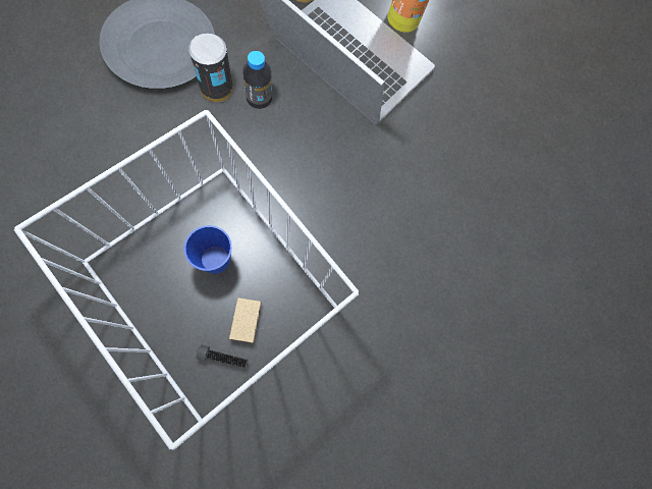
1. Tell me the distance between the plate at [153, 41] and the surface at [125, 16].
~73 mm
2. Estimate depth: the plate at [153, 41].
~863 mm
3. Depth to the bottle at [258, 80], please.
~772 mm
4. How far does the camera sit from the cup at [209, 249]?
~764 mm
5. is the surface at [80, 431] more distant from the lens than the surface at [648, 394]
No
